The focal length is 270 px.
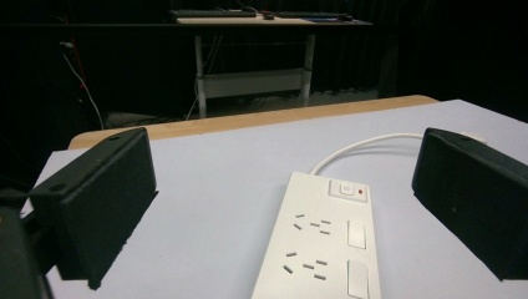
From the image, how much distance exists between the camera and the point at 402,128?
482 millimetres

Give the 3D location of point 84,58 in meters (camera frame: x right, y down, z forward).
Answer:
(-1.159, -0.584, 1.727)

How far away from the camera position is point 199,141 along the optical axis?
1.370ft

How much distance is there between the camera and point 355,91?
272.9 centimetres

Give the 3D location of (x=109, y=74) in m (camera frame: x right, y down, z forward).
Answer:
(-1.040, -0.508, 1.803)

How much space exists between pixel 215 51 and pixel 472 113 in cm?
182.8

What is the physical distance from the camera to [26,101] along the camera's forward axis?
1242 millimetres

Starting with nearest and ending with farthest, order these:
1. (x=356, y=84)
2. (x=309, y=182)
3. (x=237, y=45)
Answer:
(x=309, y=182) < (x=237, y=45) < (x=356, y=84)

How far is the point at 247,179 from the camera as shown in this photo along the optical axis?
0.339 metres

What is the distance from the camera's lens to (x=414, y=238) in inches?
10.31

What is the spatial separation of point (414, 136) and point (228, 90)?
1.523 meters

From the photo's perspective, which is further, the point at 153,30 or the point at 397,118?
the point at 153,30

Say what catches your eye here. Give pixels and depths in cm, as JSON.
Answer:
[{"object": "strip", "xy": [322, 248], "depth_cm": 22.2}]

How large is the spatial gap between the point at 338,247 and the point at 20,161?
1615 mm

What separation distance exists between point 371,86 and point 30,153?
2750 millimetres

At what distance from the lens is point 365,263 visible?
21.1cm

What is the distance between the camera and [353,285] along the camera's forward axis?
0.193 m

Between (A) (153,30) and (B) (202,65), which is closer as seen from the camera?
(A) (153,30)
